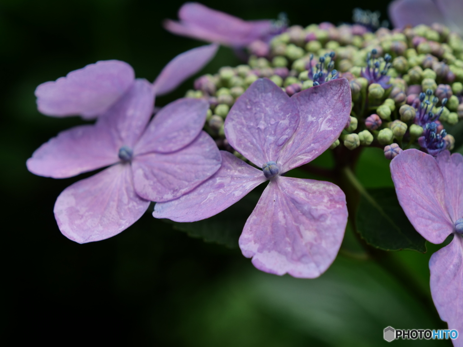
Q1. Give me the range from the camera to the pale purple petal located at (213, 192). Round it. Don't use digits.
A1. Ten centimetres

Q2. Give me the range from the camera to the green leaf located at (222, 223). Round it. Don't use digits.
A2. Twelve centimetres

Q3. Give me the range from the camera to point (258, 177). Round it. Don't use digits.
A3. Ten centimetres

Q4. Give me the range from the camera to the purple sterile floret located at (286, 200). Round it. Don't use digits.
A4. Ten centimetres

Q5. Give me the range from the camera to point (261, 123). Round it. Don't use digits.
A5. Eleven centimetres

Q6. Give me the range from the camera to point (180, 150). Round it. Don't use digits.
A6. Eleven centimetres

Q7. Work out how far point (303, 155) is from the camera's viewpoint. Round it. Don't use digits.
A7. Ten centimetres

